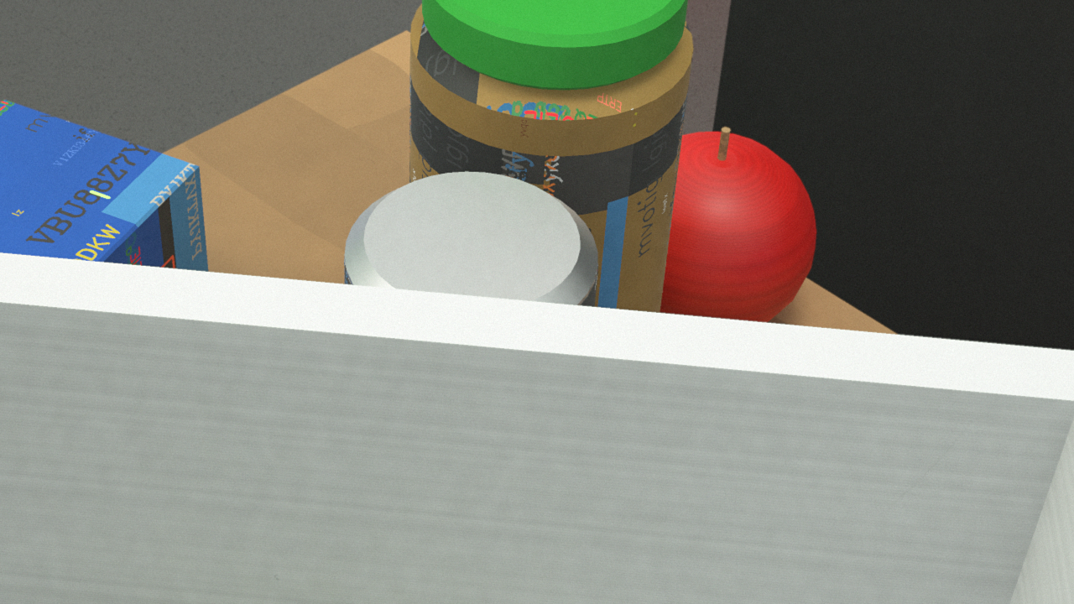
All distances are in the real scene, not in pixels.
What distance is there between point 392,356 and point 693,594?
0.078m

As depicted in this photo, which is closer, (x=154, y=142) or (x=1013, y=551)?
(x=1013, y=551)

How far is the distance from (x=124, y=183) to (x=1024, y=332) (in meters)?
0.469

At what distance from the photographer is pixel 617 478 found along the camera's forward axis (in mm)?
330

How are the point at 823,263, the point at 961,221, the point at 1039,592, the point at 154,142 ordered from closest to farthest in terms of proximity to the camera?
the point at 1039,592 < the point at 961,221 < the point at 823,263 < the point at 154,142

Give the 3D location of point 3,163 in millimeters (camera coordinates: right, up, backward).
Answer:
(-142, 37, -499)

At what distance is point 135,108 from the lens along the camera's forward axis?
70.82 inches

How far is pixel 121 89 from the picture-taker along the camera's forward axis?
5.974 ft

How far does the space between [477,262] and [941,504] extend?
0.356ft

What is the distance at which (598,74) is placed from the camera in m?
0.421

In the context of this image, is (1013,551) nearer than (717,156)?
Yes

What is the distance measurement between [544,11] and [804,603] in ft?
0.491

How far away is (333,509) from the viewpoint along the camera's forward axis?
0.342m

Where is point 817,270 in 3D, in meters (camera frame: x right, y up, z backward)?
(0.136, 0.015, -0.907)

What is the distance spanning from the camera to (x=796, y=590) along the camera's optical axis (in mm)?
347

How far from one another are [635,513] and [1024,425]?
7.0 centimetres

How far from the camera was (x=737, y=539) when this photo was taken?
1.111 ft

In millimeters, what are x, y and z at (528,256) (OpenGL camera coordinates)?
(-2, 9, -385)

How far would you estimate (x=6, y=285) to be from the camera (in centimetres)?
31.7

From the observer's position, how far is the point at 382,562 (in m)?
0.351

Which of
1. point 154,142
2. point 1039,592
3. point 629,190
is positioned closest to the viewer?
point 1039,592

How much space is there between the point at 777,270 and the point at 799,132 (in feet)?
1.142
